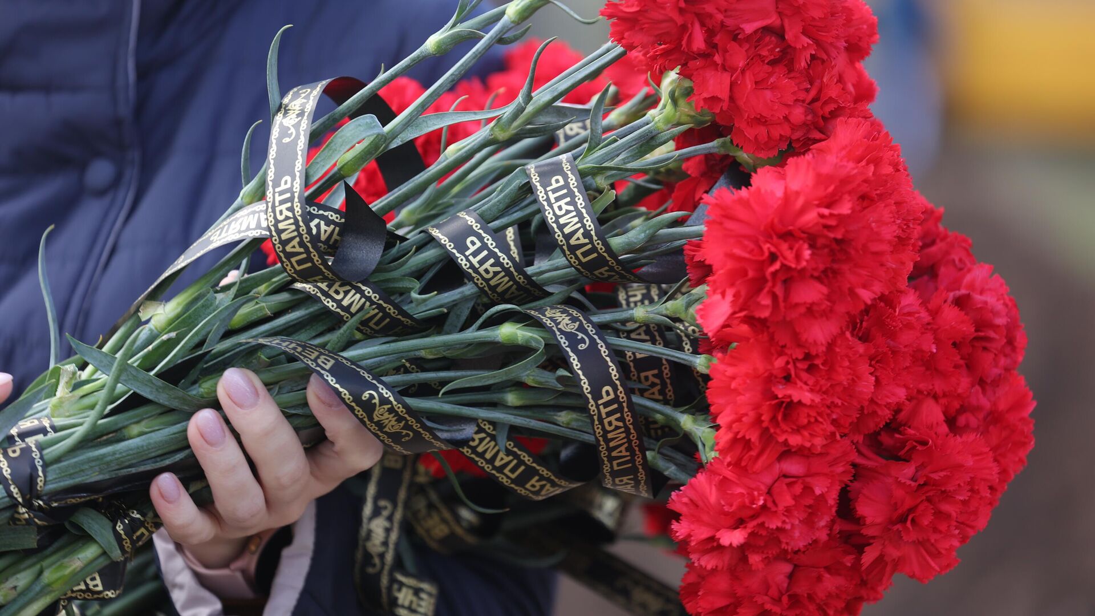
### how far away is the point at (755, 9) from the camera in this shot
The depth is 40.5 cm.

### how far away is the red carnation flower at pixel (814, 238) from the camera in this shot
The depth is 37.6 cm.

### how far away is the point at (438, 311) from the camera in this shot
The depth is 44.5 cm.

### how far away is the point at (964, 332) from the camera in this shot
The depth is 43.5 cm.

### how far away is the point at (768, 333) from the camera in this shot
The depth is 38.3 cm.

